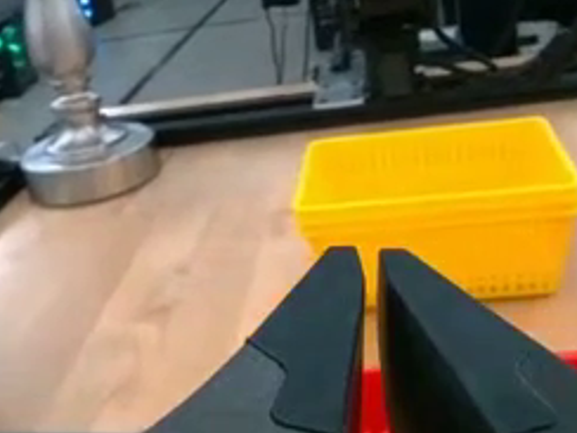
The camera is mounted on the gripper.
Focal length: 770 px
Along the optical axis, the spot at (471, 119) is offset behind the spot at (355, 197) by 20.0cm.
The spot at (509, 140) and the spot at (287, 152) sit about 26.0cm from each other.
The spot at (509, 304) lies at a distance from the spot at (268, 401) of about 38.6cm.
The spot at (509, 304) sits 43.0cm from the camera.
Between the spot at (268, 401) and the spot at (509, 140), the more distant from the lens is the spot at (509, 140).
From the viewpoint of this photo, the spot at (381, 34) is 72.7cm away.
